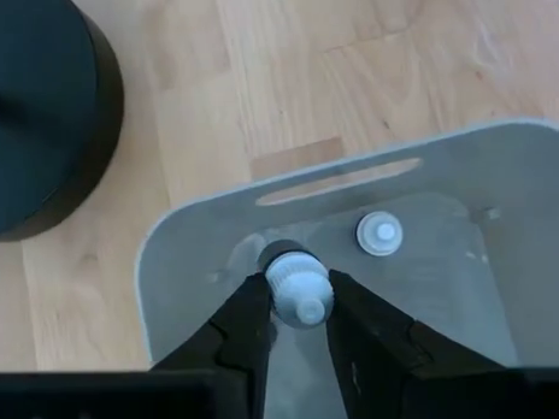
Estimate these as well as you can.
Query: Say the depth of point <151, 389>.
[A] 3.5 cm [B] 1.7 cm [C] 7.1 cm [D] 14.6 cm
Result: [A]
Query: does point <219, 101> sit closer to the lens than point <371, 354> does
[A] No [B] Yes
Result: [A]
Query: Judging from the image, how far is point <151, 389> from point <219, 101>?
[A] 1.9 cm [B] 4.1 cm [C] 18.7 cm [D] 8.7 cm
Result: [C]
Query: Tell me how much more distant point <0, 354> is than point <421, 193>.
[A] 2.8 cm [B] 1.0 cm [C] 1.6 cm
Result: [A]
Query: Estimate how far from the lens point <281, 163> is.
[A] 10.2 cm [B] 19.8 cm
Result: [B]
